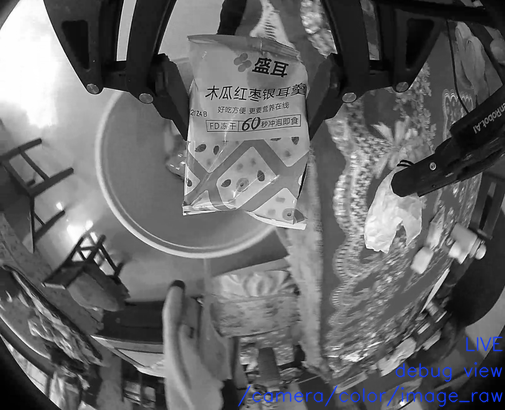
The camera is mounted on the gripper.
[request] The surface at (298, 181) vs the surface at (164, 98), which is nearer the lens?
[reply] the surface at (164, 98)
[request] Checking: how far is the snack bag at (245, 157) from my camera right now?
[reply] 0.104 m
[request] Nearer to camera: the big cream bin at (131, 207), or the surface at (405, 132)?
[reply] the surface at (405, 132)
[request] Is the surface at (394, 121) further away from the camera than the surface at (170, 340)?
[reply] no
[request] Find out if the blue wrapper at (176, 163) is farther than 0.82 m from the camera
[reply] no
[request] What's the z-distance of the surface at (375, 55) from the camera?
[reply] 0.145 m
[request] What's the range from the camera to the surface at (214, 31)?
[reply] 0.665 m
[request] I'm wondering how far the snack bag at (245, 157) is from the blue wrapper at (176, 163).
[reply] 0.350 m
